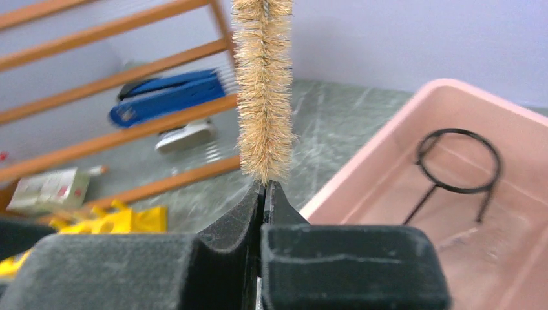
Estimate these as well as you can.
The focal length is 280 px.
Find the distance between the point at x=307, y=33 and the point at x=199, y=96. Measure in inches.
Roughly 9.7 in in a straight line.
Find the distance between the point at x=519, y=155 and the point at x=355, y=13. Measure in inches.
Roughly 11.8 in in a straight line.
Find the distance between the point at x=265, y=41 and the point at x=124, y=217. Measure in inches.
Roughly 14.4 in in a straight line.
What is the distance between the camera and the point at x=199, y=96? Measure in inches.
I'd say 14.6 in.
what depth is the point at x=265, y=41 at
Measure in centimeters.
Roughly 10.1 cm.
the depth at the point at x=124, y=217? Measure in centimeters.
Maybe 37.7 cm.
